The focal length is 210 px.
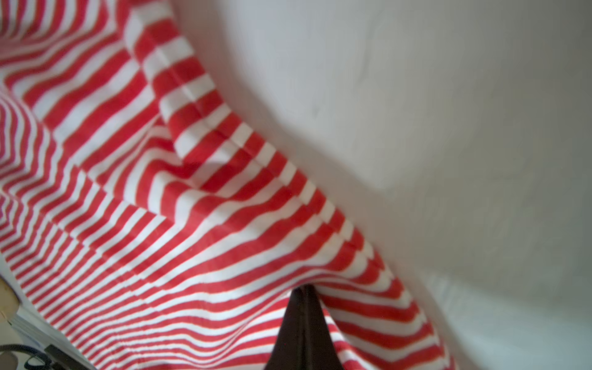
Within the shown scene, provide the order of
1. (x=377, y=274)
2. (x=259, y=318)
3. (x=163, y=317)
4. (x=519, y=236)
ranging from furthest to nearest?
(x=163, y=317), (x=259, y=318), (x=377, y=274), (x=519, y=236)

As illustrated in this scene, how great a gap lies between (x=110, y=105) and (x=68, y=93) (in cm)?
2.0

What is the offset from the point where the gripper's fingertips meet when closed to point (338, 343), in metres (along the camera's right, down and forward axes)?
(0.018, 0.023, 0.005)

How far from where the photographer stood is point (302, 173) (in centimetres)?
7.5

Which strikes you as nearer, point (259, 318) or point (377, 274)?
point (377, 274)

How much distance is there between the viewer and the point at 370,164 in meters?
0.063

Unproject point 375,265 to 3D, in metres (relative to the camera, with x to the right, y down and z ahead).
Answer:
(0.027, 0.030, 0.078)

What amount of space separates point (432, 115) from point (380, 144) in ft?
0.046

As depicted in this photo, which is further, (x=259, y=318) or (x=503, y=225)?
(x=259, y=318)

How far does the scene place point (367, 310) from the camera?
8.6cm

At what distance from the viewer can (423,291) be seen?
0.243ft

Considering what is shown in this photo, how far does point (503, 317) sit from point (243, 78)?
0.112 m

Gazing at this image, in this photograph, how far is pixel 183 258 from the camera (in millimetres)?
119

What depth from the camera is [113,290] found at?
0.168m

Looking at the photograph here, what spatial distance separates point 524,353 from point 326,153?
0.303 feet

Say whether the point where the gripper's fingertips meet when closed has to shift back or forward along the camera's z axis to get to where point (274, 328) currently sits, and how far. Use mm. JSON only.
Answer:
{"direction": "forward", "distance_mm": 21}

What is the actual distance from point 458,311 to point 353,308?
3.8 centimetres

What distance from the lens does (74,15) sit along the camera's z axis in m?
0.074

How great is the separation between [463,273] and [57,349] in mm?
627

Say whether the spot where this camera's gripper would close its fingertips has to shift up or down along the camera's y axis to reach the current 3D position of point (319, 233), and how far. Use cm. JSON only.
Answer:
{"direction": "up", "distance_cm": 3.1}

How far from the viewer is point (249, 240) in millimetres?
94

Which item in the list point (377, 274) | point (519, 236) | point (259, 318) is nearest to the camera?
point (519, 236)

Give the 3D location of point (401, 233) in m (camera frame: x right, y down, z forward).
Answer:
(0.033, 0.016, 0.068)

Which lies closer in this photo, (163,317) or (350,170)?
(350,170)

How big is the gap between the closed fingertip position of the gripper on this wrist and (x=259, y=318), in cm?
4.1

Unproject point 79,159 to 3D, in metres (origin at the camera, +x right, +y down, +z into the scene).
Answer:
(-0.107, -0.009, 0.099)

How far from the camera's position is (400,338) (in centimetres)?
8.5
